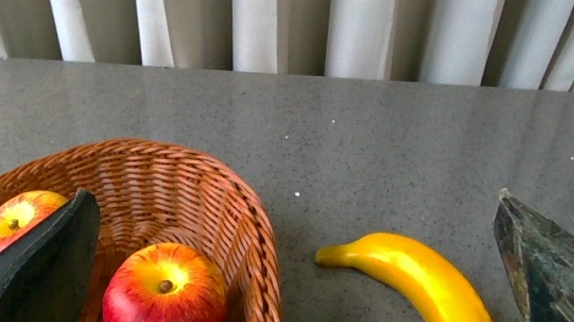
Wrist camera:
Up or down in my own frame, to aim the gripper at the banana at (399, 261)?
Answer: down
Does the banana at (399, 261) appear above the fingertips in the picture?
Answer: no
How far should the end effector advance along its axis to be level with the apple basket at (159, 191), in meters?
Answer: 0.243 m
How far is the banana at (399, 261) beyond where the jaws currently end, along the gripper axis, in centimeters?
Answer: 17.7 cm
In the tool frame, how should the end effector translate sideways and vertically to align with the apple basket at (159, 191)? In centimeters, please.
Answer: 8.3 cm left; 20.0 cm down
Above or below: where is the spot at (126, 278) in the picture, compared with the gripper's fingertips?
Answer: below
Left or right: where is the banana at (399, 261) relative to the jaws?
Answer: right
